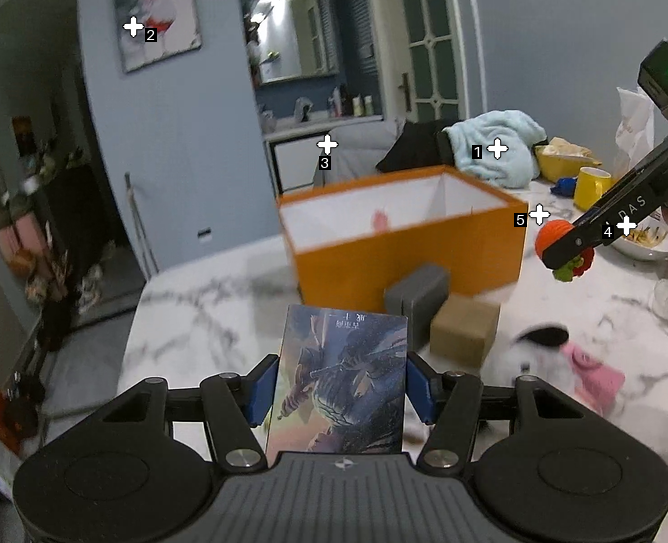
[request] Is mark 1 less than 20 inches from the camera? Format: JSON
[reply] {"answer": false}
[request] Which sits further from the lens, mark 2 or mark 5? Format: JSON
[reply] {"answer": "mark 2"}
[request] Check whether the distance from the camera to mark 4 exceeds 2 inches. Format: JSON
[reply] {"answer": true}
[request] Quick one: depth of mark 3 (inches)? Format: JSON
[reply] {"answer_in": 42.9}
